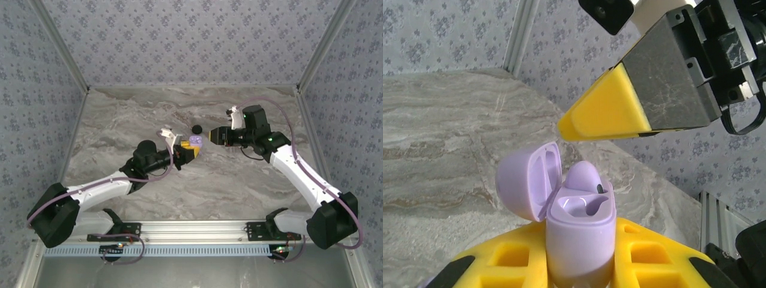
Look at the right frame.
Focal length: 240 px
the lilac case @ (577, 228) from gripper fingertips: 3.5 centimetres
